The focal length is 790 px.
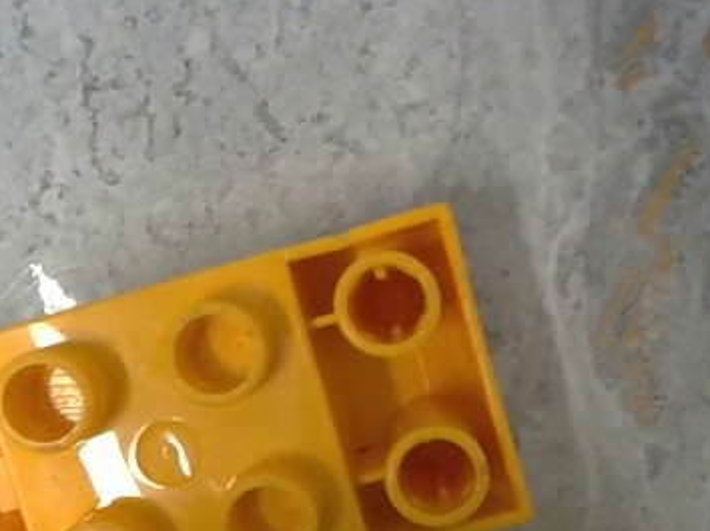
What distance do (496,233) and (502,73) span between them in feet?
0.060

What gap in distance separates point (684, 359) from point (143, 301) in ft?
0.199

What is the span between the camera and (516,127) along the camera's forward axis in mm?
91

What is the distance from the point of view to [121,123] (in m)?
0.095

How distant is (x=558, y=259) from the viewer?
0.297 feet

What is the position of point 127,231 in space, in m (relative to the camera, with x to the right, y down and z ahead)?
(-0.026, -0.004, 0.094)

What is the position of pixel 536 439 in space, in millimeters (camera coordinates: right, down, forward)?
(22, 21, 90)

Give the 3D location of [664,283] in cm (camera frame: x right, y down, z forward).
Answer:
(3.6, 0.2, 8.9)

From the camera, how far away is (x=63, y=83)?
9.5 centimetres

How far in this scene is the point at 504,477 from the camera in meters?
0.073

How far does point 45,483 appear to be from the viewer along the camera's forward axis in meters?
0.074

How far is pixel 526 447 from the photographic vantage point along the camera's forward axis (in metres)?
0.090

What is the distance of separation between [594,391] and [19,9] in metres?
0.080

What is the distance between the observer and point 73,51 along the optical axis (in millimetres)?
95

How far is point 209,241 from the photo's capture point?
0.094 metres

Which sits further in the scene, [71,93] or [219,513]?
[71,93]

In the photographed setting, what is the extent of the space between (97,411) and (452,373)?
33mm

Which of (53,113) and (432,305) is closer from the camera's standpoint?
(432,305)

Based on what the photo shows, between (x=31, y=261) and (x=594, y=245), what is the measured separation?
0.066 m

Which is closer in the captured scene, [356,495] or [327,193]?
[356,495]

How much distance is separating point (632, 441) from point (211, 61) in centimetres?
6.6
